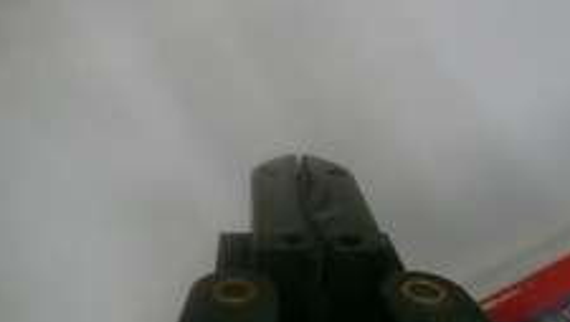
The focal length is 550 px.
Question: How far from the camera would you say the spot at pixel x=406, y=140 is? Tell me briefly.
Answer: 6.3 inches, roughly.

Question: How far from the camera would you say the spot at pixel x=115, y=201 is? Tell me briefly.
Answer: 5.6 inches, roughly.

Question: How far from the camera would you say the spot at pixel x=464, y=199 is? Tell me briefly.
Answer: 6.1 inches, roughly.

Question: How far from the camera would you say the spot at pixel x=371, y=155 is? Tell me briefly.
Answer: 6.2 inches, roughly.

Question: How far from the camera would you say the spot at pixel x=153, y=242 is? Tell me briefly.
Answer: 5.5 inches, roughly.

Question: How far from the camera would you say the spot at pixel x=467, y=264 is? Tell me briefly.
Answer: 5.9 inches, roughly.

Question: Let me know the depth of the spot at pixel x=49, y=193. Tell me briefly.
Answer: About 5.6 inches from the camera.

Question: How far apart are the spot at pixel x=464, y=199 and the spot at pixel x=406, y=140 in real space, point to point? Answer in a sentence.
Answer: It's about 0.9 inches.

